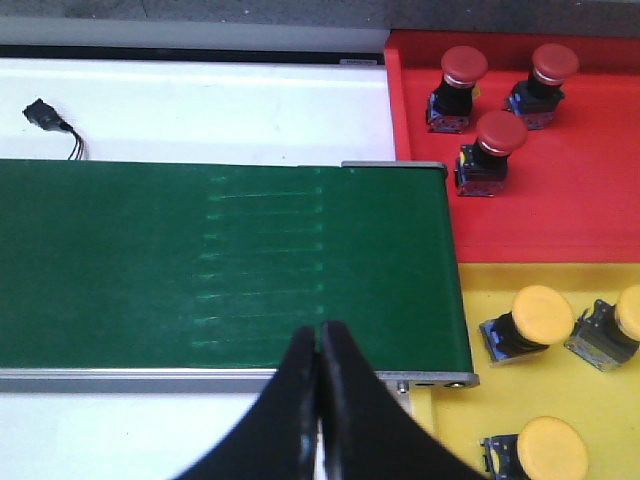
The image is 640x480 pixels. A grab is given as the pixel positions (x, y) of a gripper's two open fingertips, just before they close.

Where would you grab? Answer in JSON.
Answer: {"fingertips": [[423, 77], [489, 97]]}

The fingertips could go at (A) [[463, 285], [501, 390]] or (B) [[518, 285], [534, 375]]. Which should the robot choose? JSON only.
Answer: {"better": "B", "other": "slips"}

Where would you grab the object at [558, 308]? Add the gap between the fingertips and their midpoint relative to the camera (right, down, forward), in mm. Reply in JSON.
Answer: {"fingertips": [[493, 292], [559, 365]], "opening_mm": 60, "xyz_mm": [140, 66, 333]}

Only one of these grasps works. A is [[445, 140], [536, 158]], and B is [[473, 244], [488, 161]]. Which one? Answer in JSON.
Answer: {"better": "A", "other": "finger_hits_object"}

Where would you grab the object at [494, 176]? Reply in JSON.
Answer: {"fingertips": [[455, 153], [524, 151]]}

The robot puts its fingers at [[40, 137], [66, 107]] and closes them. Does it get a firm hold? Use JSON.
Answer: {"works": true}

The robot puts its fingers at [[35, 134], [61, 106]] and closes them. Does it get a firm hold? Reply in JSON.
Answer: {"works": true}

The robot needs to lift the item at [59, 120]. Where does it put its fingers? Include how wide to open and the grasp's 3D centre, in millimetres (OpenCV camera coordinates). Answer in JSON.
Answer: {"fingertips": [[34, 137], [67, 107]], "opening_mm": 41, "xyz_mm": [-244, -98, 457]}

